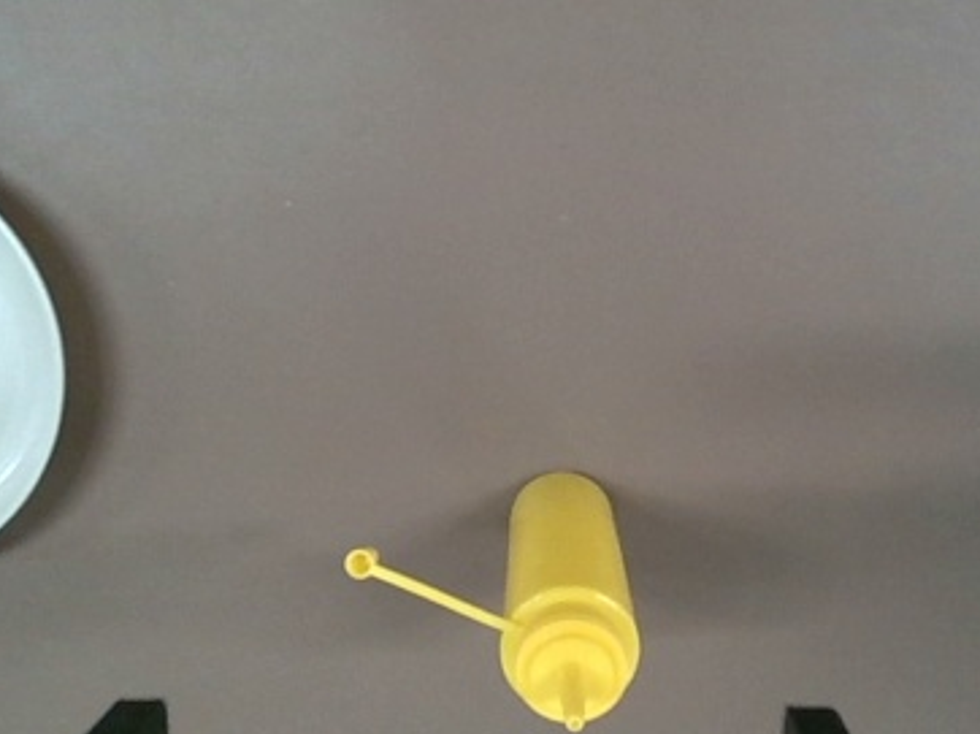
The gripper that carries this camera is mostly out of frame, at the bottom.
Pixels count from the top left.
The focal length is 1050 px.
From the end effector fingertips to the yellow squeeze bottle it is 17.9 centimetres.
